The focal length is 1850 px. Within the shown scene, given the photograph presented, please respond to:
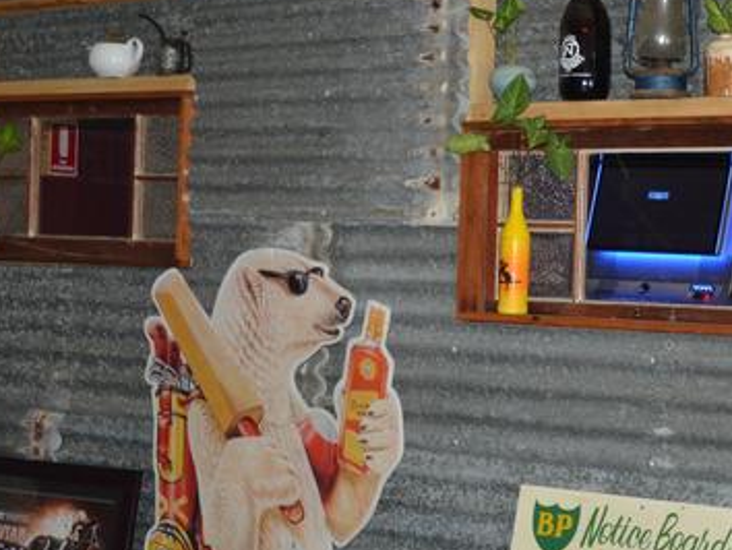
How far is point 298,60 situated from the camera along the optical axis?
5.82 metres

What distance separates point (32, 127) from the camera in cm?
681

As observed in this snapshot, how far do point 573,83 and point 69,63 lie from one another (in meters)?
2.30

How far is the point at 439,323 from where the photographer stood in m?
5.44

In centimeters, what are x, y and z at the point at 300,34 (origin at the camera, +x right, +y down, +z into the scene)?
(-20, -75, 582)

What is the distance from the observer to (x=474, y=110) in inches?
213

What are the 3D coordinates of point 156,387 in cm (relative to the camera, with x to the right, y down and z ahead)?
(-70, 38, 618)

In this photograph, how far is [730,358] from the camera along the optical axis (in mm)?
4841

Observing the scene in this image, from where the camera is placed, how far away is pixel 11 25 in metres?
6.97

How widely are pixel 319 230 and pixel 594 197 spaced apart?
92 cm

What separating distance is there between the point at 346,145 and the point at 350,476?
101 cm

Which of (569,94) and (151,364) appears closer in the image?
(569,94)

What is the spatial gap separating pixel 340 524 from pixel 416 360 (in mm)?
575

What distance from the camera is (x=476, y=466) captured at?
17.5ft

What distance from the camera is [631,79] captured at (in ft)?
17.0

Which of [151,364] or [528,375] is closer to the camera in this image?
[528,375]

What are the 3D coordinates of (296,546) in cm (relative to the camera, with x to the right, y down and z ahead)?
(-22, 84, 573)

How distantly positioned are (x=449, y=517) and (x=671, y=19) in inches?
61.5

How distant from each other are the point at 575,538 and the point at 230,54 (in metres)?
2.00

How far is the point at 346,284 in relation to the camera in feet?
18.6
